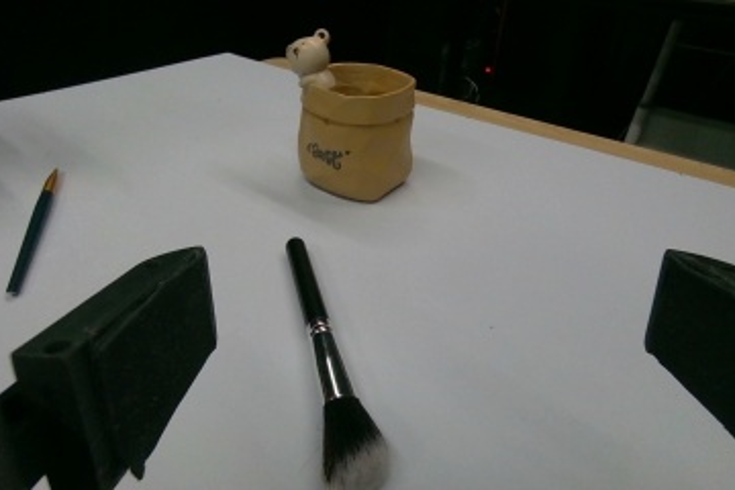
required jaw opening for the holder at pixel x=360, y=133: 7.7cm
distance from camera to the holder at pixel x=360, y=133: 28.5cm
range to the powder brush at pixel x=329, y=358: 19.0cm
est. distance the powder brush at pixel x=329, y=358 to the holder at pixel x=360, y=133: 15.3cm
